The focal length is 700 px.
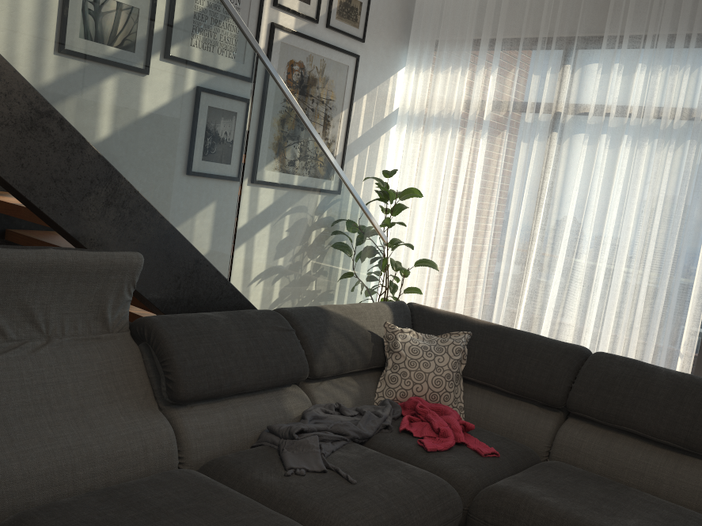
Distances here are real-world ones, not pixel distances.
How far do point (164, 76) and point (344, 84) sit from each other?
8.55ft

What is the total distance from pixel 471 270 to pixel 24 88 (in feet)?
11.5

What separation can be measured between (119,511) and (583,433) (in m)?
1.81

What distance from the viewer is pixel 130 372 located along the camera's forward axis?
2234mm

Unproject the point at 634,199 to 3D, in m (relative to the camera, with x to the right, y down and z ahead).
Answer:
(1.72, -0.38, 4.31)

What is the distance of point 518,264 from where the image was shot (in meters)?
4.77

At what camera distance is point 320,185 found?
126 inches

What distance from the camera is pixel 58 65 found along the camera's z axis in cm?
215

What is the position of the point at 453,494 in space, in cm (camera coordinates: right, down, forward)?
(32, 74, 223)

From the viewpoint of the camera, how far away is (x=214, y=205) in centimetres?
273

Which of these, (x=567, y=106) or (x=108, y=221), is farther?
(x=567, y=106)

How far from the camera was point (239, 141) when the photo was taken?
9.09ft

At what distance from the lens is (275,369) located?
101 inches

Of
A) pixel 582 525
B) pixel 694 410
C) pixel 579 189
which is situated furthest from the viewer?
pixel 579 189

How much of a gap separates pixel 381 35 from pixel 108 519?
4220mm

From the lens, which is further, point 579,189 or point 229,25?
point 579,189

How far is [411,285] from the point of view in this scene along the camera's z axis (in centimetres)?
526

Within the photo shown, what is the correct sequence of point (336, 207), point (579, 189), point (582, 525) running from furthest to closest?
point (579, 189), point (336, 207), point (582, 525)

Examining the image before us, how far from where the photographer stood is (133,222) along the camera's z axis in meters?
2.41

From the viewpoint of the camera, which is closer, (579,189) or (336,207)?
(336,207)

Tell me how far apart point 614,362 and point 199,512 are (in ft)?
6.00

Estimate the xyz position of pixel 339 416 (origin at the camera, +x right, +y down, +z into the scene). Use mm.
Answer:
(-46, 588, 2680)

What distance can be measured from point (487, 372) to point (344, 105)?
2.56 metres
